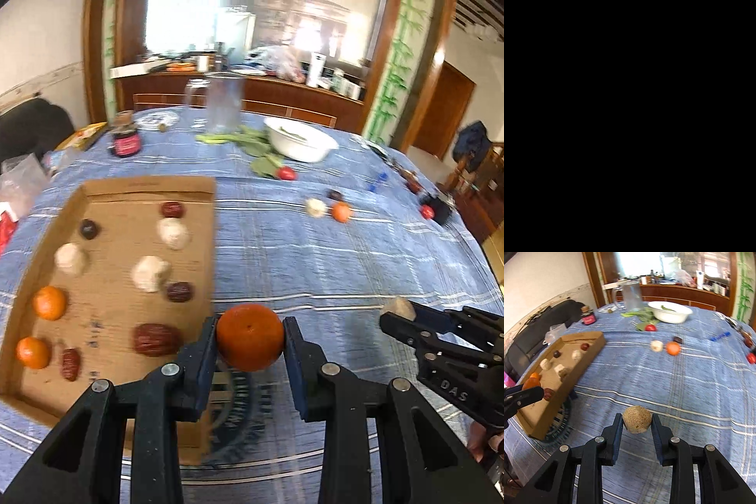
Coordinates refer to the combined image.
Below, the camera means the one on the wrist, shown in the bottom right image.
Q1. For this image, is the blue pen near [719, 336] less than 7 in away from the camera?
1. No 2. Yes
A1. 1

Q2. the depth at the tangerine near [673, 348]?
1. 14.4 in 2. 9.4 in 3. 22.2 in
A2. 2

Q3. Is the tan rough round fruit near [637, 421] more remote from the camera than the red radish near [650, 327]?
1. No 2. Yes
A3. 1

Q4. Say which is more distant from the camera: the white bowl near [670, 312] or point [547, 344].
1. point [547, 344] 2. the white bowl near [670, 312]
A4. 1

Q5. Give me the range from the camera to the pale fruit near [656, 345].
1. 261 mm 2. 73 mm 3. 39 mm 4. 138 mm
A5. 1

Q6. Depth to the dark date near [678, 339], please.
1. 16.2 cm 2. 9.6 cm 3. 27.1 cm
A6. 3

